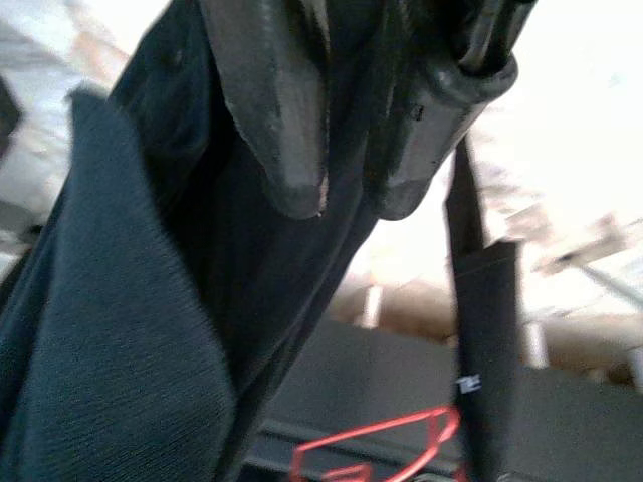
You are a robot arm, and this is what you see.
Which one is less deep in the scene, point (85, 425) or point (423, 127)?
point (423, 127)

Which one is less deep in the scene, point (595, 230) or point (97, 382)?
point (97, 382)

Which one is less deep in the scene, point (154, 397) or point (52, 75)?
point (154, 397)

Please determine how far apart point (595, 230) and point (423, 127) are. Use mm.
1089 mm

